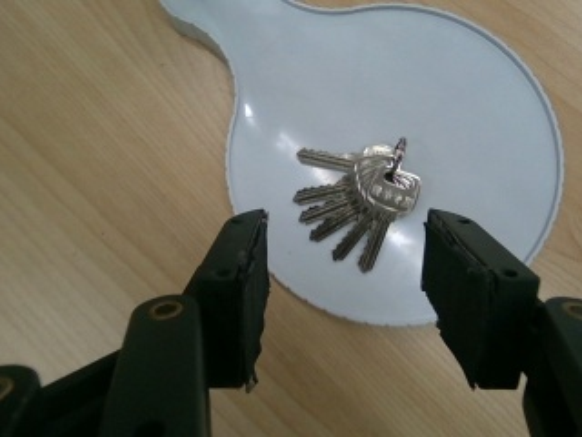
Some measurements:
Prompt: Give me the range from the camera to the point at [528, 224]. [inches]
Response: 7.3 inches.

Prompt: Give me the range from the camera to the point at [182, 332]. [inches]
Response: 2.5 inches.

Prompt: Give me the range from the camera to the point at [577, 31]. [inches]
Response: 8.3 inches.

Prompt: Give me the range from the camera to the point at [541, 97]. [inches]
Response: 7.6 inches.

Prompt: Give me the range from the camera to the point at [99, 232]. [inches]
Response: 8.7 inches.

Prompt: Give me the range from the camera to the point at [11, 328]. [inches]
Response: 8.5 inches.

